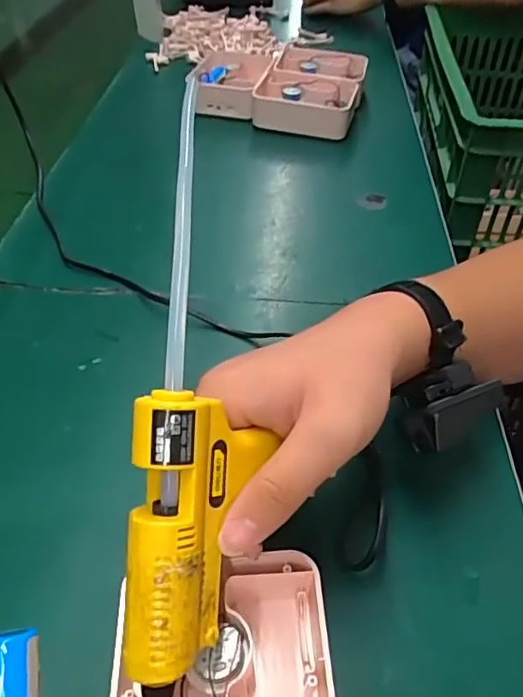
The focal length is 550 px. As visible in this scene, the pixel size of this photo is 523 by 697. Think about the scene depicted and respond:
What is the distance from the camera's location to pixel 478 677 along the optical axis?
0.28m

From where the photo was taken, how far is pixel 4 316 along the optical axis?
1.564 ft

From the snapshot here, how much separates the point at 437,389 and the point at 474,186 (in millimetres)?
435

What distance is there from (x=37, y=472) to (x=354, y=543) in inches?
8.33

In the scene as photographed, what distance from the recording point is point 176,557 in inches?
8.38

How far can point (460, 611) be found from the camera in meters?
0.31

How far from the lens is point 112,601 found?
31.1cm

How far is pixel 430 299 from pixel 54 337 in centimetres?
30.6

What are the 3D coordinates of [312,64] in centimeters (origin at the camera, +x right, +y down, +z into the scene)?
(7.4, -40.3, 79.9)

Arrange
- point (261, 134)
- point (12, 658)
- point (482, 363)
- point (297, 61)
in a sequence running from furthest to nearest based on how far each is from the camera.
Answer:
point (297, 61)
point (261, 134)
point (482, 363)
point (12, 658)

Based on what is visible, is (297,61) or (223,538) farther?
(297,61)

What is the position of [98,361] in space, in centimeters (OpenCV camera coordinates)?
(-12.8, 1.1, 43.7)

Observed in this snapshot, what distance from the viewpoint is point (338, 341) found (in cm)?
28.0

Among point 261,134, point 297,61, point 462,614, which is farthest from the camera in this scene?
point 297,61

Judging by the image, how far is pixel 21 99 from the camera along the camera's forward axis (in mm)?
922

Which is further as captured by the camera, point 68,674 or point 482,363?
point 482,363

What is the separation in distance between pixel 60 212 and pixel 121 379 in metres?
0.24

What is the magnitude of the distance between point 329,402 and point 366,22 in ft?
3.37

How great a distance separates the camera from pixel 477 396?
0.32 meters

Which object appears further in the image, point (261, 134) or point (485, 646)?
point (261, 134)

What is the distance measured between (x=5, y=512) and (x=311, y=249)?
1.185ft

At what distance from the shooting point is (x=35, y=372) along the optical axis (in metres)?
0.43

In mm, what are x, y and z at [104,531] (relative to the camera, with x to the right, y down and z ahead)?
(-95, 112, 333)
